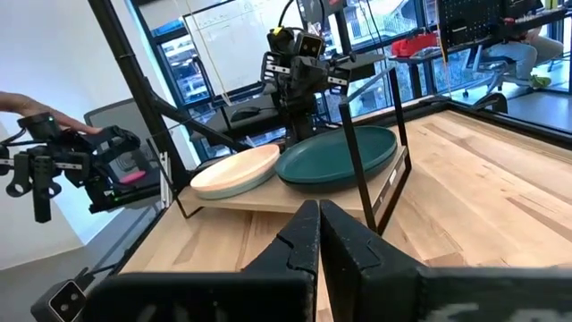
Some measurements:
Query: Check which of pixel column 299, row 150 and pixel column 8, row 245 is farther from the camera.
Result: pixel column 8, row 245
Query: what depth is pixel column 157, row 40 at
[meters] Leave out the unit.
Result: 3.35
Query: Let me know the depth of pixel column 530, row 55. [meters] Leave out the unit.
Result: 2.56
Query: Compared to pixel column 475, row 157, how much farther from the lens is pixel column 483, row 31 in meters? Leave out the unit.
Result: 1.56
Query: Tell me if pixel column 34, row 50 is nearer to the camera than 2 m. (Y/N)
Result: N
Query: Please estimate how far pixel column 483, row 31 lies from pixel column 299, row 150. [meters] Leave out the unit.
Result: 2.22
